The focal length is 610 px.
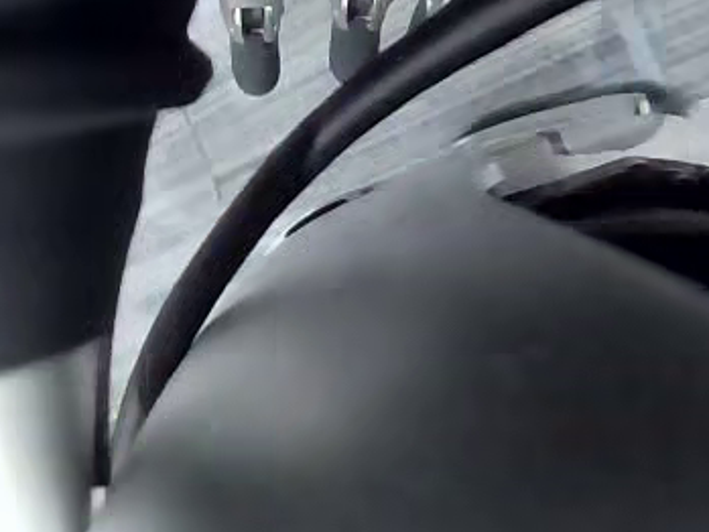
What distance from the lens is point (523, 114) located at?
58.9 cm

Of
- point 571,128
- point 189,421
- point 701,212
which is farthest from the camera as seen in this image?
point 571,128

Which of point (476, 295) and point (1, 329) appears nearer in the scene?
point (1, 329)

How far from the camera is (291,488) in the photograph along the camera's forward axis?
0.224 feet

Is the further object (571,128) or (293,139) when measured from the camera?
(571,128)

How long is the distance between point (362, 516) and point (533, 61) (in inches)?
22.55

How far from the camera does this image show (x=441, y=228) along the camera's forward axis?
3.78 inches

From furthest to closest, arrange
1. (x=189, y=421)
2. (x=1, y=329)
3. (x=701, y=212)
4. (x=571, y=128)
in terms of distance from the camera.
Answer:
(x=571, y=128) → (x=701, y=212) → (x=189, y=421) → (x=1, y=329)

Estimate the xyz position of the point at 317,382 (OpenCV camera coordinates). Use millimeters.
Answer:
(-5, 15, 79)

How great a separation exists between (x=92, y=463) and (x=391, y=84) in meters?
0.066

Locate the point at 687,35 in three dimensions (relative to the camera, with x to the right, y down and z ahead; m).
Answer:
(0.265, -0.187, 0.525)

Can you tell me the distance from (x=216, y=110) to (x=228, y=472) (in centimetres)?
67.0

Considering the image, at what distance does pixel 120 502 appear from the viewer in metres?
0.072

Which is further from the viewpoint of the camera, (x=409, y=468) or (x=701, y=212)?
(x=701, y=212)

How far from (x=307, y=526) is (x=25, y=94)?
50 millimetres

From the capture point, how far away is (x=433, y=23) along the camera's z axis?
0.087 meters

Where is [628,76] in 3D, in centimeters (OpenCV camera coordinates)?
(22.9, -16.3, 54.9)

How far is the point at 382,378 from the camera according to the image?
0.076 m

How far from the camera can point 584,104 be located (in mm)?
566

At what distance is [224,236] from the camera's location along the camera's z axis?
10.1cm

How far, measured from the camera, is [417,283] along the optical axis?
0.088m
